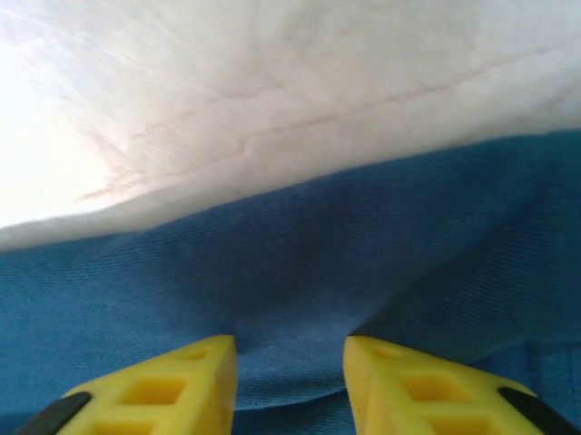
Question: Do you have the t-shirt in sight? Yes or no?
Answer: yes

Question: Report the depth value at the point at (280, 225).
Answer: In this image, the depth of the point at (280, 225) is roughly 7.3 cm.

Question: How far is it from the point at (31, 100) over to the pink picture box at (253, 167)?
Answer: I don't see the pink picture box anywhere in the frame.

